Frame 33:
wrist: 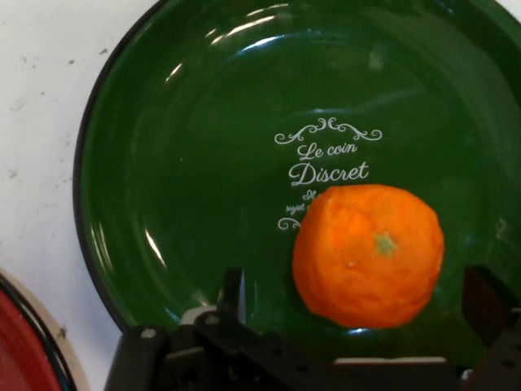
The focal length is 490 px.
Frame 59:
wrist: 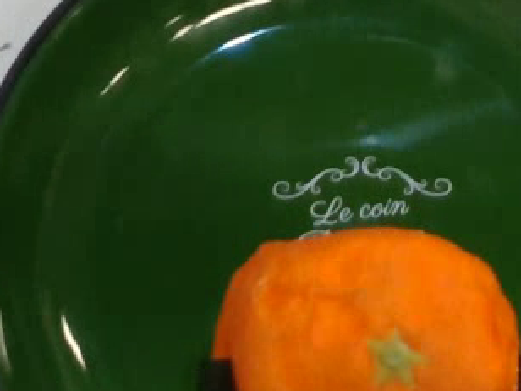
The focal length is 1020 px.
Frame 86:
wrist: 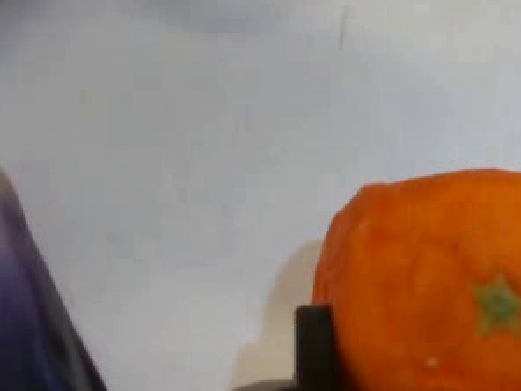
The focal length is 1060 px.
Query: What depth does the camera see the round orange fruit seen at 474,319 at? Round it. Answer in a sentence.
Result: The round orange fruit seen at 474,319 sits about 6 inches away.
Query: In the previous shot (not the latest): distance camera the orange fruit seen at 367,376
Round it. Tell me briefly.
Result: 6 inches from the camera.
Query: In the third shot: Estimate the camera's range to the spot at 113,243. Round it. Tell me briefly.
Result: Maybe 11 inches.
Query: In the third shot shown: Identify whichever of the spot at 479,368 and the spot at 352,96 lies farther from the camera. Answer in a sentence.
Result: The more distant is the spot at 352,96.
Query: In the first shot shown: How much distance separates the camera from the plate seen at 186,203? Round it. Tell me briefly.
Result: About 10 inches from the camera.
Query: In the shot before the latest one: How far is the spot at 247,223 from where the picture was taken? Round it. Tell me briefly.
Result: Around 13 inches.
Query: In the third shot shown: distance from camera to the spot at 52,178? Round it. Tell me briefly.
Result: 11 inches, roughly.
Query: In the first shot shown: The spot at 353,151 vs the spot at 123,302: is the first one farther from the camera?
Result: Yes.
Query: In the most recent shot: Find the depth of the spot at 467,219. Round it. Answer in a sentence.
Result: The spot at 467,219 sits about 6 inches away.
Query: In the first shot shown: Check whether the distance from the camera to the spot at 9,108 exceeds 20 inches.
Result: No.
